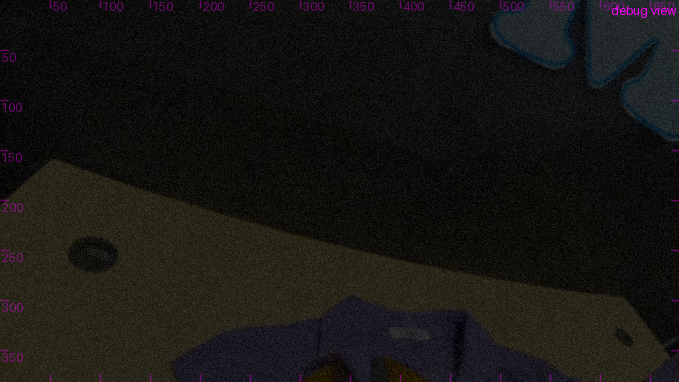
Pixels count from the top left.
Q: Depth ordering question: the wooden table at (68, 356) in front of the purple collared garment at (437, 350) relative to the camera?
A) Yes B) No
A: A) Yes
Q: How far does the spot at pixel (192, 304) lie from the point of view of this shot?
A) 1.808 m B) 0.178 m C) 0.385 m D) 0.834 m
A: C) 0.385 m
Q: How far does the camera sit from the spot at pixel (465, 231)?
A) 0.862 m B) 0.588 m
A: B) 0.588 m
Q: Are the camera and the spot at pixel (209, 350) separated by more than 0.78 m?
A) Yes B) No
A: B) No
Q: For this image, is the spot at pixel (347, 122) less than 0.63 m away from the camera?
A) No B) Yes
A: B) Yes
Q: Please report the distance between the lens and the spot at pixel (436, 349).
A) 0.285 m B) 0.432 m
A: B) 0.432 m
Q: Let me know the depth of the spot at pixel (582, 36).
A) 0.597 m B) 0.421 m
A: B) 0.421 m
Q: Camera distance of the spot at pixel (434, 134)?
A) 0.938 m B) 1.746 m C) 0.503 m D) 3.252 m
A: C) 0.503 m
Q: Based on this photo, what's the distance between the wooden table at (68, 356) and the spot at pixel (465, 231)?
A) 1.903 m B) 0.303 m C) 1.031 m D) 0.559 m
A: D) 0.559 m
